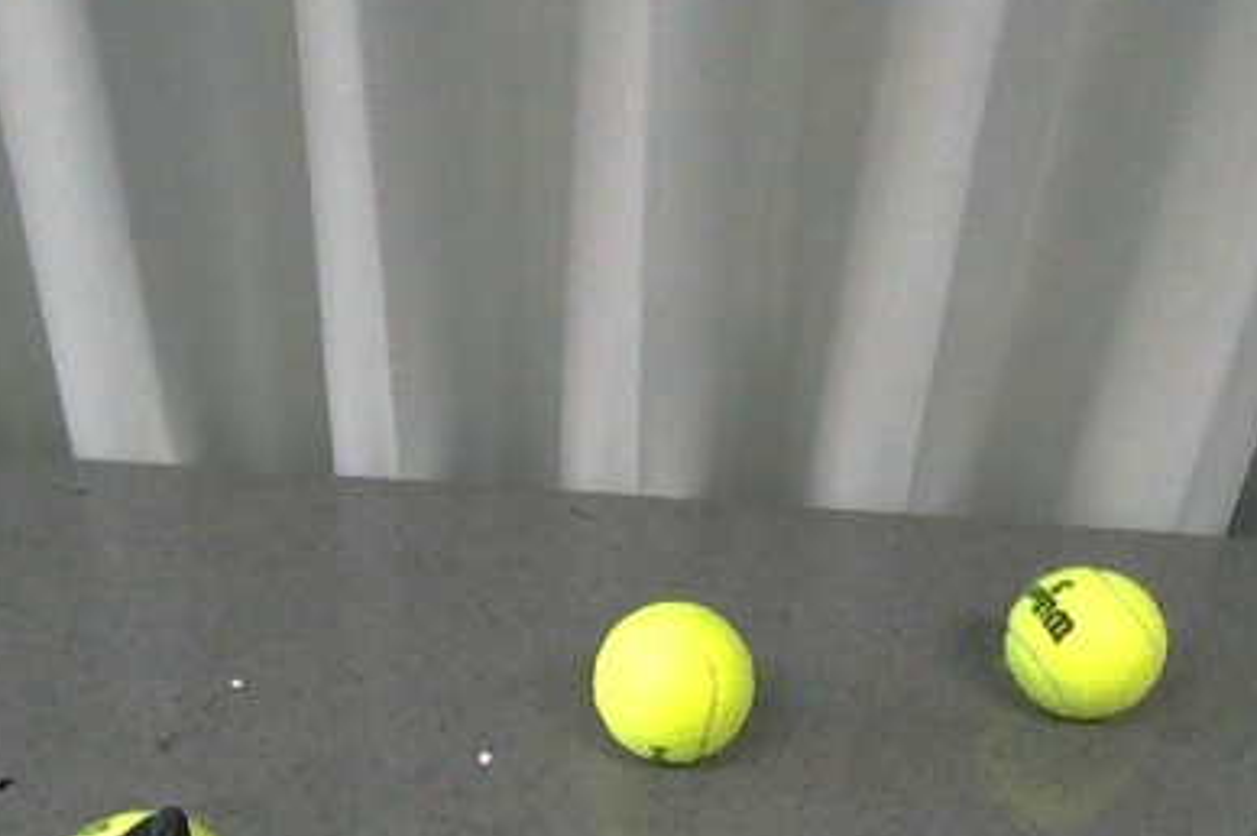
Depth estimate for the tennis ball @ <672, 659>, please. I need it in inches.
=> 20.6 in
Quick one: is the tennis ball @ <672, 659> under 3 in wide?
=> Yes
